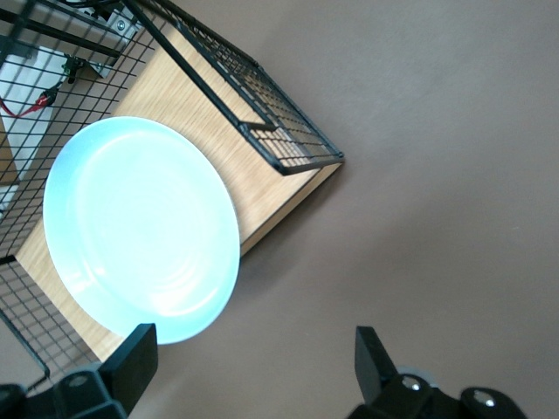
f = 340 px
1. Could you work out how far sideways the hand has to go to line up with the plate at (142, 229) in centimeters? Reply in plain English.
11 cm to the left to line up with the plate.
2. How far should the end effector advance along its axis to be level with the plate in centimeters? Tell me briefly.
Around 13 cm to go.
3. wrist view, fingers at the plate, up or down? Tell me briefly.
Up, in the image.
